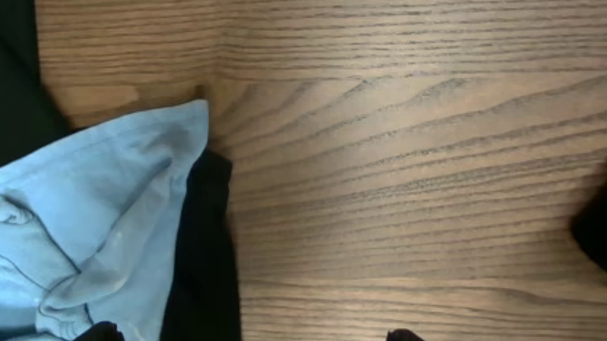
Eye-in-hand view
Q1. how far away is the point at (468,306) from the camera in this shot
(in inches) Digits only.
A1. 11.3

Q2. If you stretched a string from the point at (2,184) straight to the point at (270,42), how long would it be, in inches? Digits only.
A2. 6.9

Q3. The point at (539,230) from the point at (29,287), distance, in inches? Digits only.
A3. 12.2

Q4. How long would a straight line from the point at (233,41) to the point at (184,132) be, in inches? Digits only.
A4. 2.3

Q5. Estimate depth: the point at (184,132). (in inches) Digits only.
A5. 9.9

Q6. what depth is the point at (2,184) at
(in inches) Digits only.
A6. 9.6

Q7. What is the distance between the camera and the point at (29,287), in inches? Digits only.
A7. 10.2

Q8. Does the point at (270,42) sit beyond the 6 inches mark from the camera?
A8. yes

